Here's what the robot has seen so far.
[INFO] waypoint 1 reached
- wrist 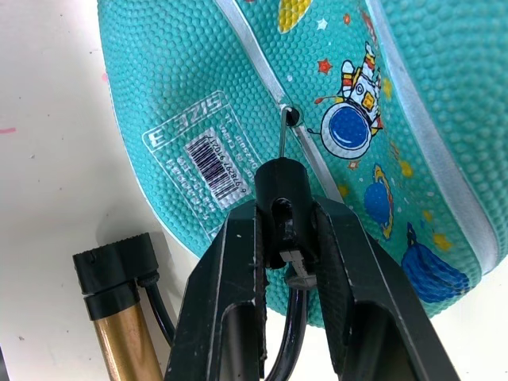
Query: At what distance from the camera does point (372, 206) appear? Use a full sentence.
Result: The range from the camera to point (372, 206) is 10.9 cm.
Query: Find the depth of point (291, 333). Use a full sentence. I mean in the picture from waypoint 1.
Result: Measured from the camera, point (291, 333) is 10.3 cm away.
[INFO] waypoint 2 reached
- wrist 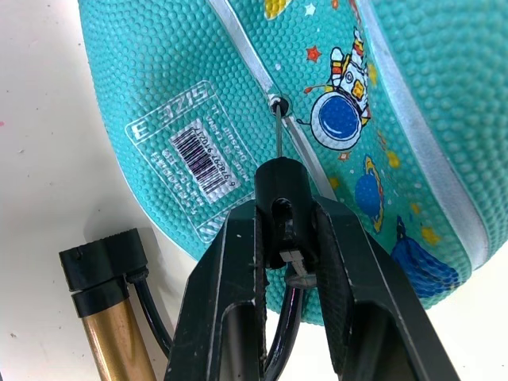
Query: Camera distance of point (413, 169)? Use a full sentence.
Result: The distance between the lens and point (413, 169) is 7.4 cm.
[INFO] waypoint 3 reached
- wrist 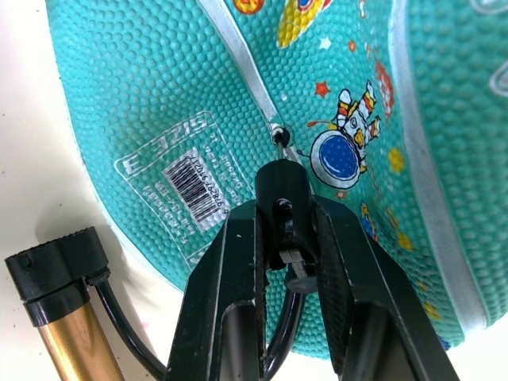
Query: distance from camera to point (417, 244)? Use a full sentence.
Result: By my estimate, point (417, 244) is 7.2 cm from the camera.
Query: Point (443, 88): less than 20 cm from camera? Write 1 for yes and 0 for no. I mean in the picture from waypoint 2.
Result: 1
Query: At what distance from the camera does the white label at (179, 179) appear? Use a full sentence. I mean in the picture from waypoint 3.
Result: The depth at the white label at (179, 179) is 10.7 cm.
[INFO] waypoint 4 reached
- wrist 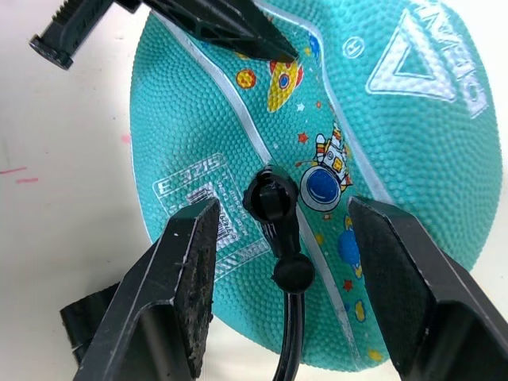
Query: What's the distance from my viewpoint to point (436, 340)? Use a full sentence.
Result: Looking through the camera, point (436, 340) is about 6.0 cm away.
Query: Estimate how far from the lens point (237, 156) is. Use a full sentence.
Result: The distance from the camera to point (237, 156) is 14.4 cm.
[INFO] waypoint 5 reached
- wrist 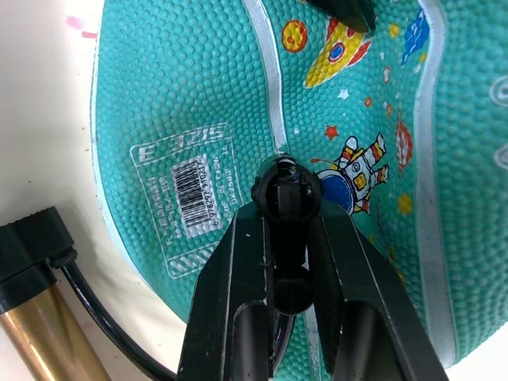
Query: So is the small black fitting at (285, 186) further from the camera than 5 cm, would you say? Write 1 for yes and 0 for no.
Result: 1
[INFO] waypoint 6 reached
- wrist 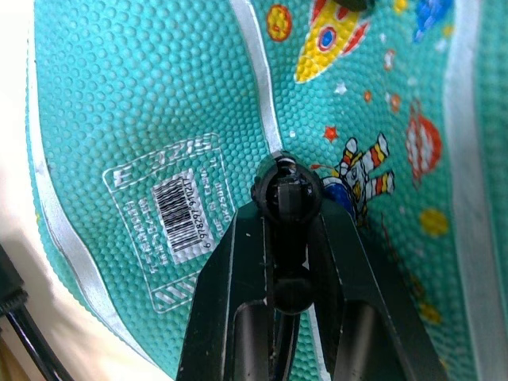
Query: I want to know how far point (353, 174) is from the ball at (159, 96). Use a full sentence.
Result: The actual distance between point (353, 174) and the ball at (159, 96) is close to 5.7 cm.
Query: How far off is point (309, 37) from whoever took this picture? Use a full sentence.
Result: Point (309, 37) is at a depth of 8.6 cm.
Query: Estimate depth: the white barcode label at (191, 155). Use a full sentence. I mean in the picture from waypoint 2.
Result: The estimated depth of the white barcode label at (191, 155) from the camera is 12.1 cm.
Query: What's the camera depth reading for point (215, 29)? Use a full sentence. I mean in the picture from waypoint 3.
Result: The range from the camera to point (215, 29) is 8.9 cm.
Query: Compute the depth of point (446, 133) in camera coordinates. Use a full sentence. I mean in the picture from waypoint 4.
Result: The range from the camera to point (446, 133) is 9.4 cm.
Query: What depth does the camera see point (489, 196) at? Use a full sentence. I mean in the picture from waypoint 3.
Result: In camera coordinates, point (489, 196) has a depth of 6.0 cm.
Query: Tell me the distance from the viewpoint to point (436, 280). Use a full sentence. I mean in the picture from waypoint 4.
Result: In camera coordinates, point (436, 280) has a depth of 6.0 cm.
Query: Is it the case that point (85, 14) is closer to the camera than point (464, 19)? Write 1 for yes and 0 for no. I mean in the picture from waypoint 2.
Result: 0
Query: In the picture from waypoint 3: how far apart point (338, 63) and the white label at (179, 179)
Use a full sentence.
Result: The direct distance between point (338, 63) and the white label at (179, 179) works out to 6.6 cm.
